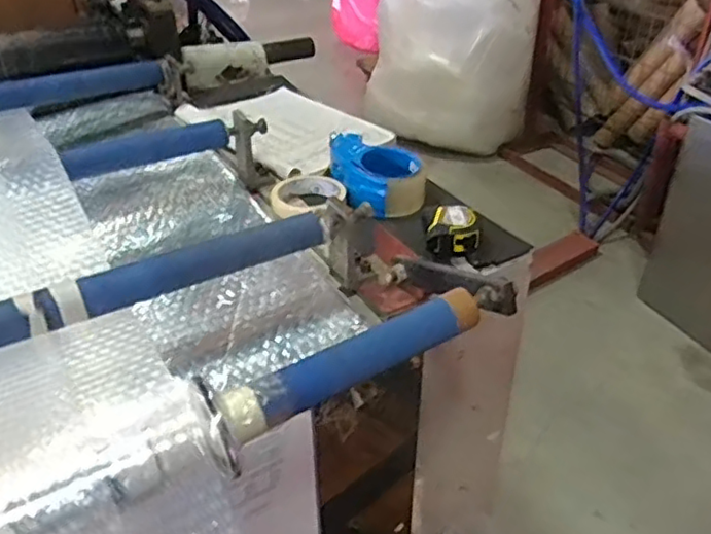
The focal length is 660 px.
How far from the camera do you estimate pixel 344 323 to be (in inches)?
26.21

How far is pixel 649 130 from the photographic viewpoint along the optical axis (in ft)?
8.597

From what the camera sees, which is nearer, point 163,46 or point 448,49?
point 163,46

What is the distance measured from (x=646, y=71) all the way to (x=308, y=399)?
2426 mm

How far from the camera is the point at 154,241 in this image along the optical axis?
802 mm

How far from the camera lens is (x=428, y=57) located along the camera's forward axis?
2.477 metres

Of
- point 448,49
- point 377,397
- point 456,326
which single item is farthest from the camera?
point 448,49

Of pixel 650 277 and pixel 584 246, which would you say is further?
pixel 584 246

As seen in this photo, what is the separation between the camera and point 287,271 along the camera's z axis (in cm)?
72.4

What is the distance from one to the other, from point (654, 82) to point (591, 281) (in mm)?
980

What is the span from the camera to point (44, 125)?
1.074m

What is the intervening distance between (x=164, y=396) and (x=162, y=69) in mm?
625

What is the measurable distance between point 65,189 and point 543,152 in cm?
222.8

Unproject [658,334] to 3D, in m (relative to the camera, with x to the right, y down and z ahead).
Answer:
(0.847, 0.190, 1.771)

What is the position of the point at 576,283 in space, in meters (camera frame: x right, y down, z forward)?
(0.702, 0.052, 2.029)

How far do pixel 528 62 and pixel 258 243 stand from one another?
7.287ft

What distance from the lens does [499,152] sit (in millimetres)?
2665

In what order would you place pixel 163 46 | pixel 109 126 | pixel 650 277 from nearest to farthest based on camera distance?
pixel 109 126 → pixel 163 46 → pixel 650 277

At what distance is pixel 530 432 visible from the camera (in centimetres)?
150.2

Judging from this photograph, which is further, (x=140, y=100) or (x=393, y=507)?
(x=140, y=100)

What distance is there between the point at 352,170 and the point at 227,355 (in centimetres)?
32.2

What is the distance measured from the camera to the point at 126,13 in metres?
1.234

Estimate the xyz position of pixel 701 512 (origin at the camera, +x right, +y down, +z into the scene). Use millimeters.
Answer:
(768, 546, 1391)
